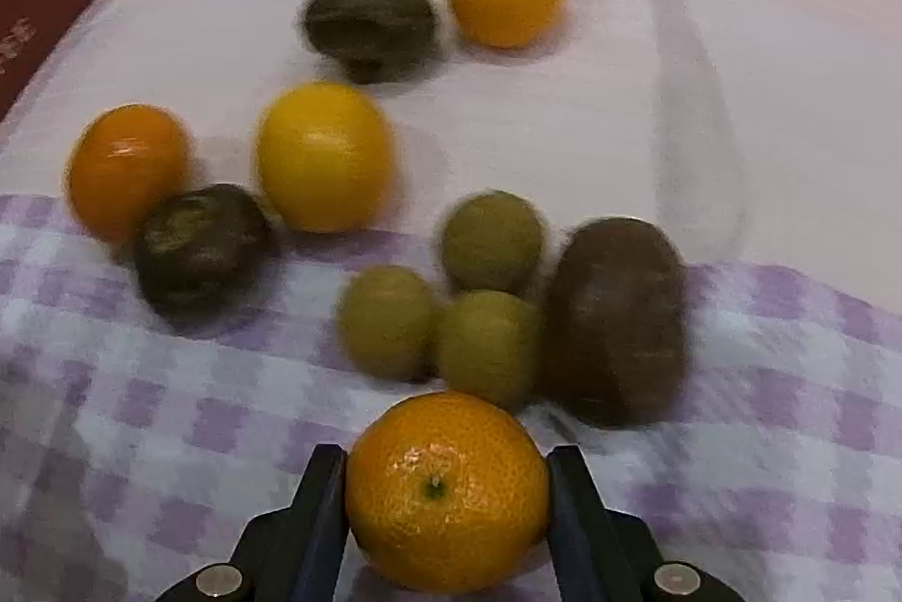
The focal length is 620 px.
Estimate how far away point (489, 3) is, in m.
0.16
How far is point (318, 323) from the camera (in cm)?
15.0
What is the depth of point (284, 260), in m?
0.16
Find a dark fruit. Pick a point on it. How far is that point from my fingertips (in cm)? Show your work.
Where the fingertips would meet: pixel (448, 477), depth ≈ 12.9 cm
Dark fruit: pixel (618, 291), depth ≈ 11.2 cm
Forward = object depth - fingertip depth = 11.2 - 12.9 = -1.7 cm
Right of the fingertips ≈ 3.1 cm
Down from the fingertips ≈ -3.9 cm
Straight-line distance = √(forward² + right² + down²) = √((-1.7)² + 3.1² + (-3.9)²) = 5.3 cm
